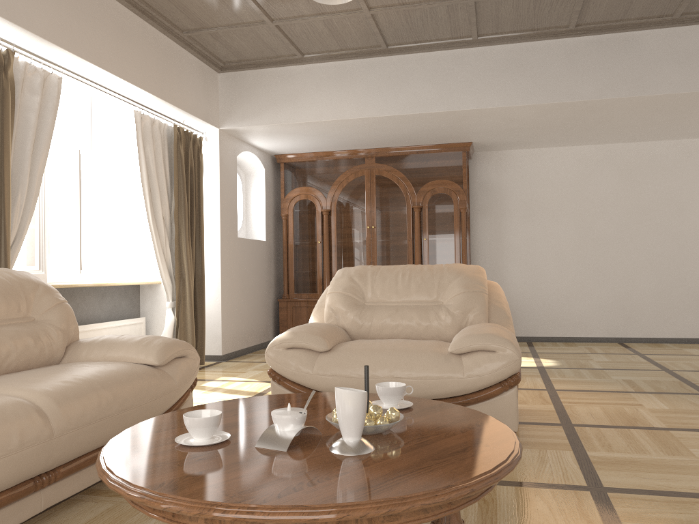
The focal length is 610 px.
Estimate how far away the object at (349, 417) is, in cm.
157.4
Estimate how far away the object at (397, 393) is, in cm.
205.6
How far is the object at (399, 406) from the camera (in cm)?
205.8
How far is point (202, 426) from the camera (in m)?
1.639
